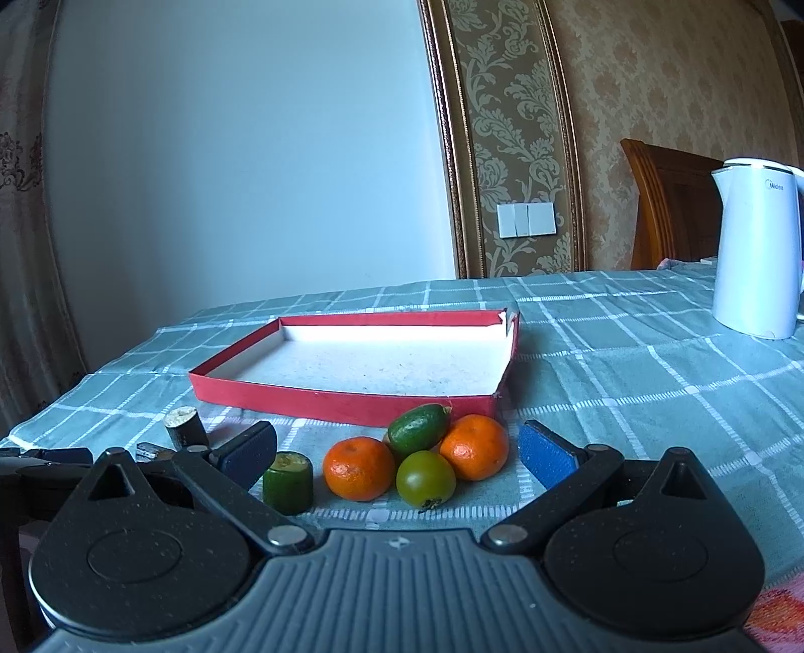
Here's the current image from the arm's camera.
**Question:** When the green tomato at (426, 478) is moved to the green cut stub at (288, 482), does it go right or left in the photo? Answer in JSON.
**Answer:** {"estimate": "left"}

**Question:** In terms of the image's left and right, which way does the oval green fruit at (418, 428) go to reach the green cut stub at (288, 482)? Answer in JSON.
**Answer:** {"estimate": "left"}

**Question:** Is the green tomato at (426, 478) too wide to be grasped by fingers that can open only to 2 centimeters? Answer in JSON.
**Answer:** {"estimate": true}

